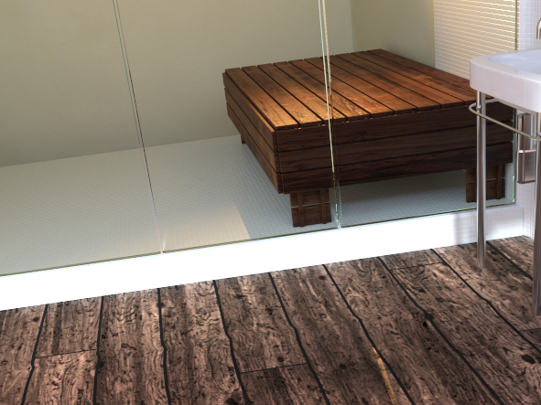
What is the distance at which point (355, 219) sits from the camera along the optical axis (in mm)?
3112

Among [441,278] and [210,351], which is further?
[441,278]

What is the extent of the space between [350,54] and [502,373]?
1.23 m

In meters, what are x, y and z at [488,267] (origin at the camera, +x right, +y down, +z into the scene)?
(0.78, 0.23, 2.95)

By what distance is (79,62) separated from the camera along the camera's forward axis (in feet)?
9.03

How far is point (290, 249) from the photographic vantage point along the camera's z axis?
10.1 feet

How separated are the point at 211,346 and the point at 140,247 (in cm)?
62

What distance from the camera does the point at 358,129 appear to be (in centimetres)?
299

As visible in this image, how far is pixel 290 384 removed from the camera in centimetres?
229

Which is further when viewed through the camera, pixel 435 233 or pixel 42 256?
pixel 435 233

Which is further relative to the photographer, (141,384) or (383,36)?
(383,36)

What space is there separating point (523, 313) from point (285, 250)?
2.95ft

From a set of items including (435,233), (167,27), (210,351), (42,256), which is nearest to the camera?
(210,351)

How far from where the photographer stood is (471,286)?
9.22 ft

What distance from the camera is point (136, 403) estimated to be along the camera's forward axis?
7.42ft

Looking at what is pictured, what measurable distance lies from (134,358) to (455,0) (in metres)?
1.64

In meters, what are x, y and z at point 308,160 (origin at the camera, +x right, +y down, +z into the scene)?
(0.14, -0.15, 3.00)

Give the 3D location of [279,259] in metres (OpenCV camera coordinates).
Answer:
(0.03, 0.22, 3.09)

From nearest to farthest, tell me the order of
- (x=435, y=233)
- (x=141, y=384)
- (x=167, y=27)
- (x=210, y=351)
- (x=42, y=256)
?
(x=141, y=384) < (x=210, y=351) < (x=167, y=27) < (x=42, y=256) < (x=435, y=233)

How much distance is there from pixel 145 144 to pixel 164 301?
570 mm

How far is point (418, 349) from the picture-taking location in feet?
7.95

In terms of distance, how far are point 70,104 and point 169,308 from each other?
2.61 ft

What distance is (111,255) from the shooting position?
3001 mm
